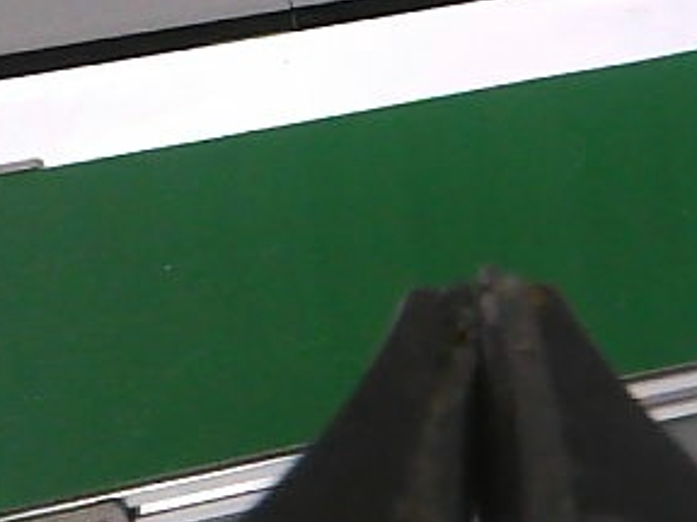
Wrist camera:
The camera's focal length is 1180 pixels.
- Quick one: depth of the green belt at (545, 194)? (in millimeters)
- 413 mm
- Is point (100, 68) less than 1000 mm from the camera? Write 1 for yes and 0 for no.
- 1
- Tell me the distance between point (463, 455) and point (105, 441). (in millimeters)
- 286 mm
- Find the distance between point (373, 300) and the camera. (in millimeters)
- 390 mm
